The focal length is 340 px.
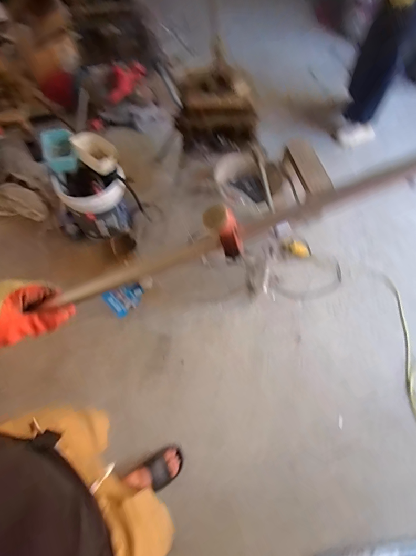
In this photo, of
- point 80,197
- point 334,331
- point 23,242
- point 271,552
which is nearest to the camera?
point 271,552

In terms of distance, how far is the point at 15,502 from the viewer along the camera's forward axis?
328 mm

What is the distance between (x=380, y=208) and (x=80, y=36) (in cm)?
183.7

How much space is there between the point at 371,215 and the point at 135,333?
4.967 feet

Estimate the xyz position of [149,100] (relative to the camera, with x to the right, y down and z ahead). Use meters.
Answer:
(-0.412, -1.243, 2.400)

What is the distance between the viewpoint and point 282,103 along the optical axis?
7.735ft

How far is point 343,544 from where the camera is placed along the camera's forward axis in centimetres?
126.2

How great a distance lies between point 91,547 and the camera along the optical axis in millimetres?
399

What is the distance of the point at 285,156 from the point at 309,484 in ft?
5.555

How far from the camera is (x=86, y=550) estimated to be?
38.3 centimetres

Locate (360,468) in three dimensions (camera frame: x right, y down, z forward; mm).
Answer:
(609, 762, 1366)

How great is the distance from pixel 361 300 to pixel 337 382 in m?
0.454

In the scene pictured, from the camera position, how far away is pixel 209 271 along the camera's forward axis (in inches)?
64.31

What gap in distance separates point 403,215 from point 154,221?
147.6cm

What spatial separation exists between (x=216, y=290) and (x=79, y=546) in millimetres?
1327

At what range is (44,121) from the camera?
2183mm

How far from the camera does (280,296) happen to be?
170.5 centimetres

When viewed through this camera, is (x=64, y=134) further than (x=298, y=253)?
No

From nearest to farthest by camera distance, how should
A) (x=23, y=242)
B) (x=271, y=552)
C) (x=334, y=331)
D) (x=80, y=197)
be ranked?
(x=271, y=552) → (x=80, y=197) → (x=334, y=331) → (x=23, y=242)

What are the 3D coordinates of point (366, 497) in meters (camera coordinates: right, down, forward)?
(0.612, 0.849, 1.318)

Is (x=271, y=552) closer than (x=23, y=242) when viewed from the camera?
Yes

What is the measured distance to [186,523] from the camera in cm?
132.3

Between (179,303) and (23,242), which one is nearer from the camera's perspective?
(179,303)
